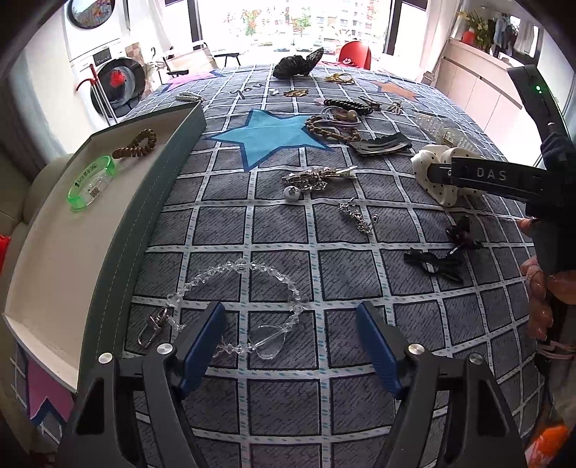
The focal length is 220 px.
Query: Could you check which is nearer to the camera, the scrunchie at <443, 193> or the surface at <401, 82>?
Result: the scrunchie at <443, 193>
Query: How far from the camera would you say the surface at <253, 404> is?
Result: about 9.4 cm
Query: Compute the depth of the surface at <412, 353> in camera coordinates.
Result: about 6.8 cm
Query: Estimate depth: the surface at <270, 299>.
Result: about 12.6 cm
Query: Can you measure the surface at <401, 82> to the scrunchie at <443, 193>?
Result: about 46.2 cm
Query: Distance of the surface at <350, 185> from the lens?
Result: about 17.4 cm
